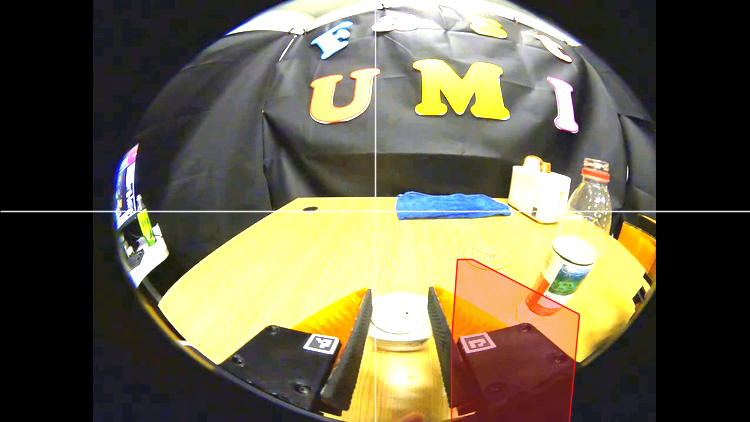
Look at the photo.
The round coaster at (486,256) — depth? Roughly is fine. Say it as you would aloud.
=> Ten inches
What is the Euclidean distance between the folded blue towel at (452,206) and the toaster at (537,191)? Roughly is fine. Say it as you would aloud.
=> Ten inches
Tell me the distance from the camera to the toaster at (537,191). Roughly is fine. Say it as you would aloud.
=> Thirteen inches
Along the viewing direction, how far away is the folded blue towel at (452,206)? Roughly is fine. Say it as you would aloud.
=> Eighteen inches
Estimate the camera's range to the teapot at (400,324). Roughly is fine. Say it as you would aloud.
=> Four inches
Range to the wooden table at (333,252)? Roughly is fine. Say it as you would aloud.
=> Thirteen inches
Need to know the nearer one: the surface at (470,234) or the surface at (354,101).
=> The surface at (470,234)
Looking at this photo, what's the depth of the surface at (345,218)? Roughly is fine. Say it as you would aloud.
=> Nineteen inches
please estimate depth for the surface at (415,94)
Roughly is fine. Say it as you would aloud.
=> Nineteen inches
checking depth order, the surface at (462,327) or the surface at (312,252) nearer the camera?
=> The surface at (462,327)
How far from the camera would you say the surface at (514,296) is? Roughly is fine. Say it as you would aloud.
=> Seven inches
